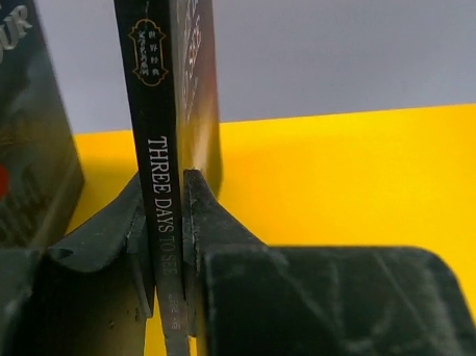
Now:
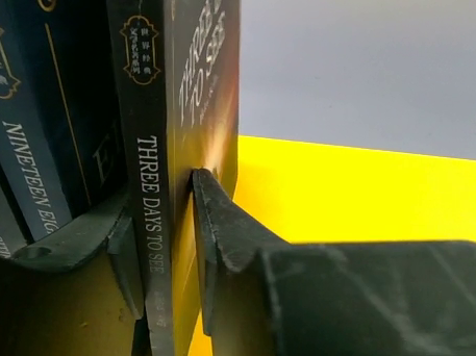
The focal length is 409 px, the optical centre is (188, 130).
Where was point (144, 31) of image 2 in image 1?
moved
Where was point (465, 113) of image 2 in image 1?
[322, 68]
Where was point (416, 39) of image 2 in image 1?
[260, 8]
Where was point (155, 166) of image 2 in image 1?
moved
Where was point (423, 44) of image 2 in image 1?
[268, 12]
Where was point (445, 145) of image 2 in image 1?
[314, 99]
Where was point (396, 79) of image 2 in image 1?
[254, 48]
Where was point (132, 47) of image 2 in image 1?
moved
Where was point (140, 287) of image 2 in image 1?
moved
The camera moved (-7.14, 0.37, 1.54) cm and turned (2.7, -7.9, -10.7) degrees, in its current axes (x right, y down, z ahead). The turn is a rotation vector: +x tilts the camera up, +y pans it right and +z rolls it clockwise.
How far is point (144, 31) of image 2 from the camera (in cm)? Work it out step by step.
In image 1: it moved, so can't triangulate
Estimated depth ≈ 7.3 cm
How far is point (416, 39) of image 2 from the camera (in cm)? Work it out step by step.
In image 1: (260, 8)
Lens distortion: small
With the camera's turn undone = (260, 8) rotated by (-2.7, 7.9, 10.7) degrees = (339, 46)
Disparity in x = 339 - 416 = -77 px
Pixels from centre = 339 - 188 = 151 px
Depth = (focal length × move right - pixels from centre × move ahead) / disparity = (409 × (-7.14) - 151 × 1.54) / (-77) = (-2920.26 - 232.54) / (-77) = -3152.8 / (-77) = 40.9 cm
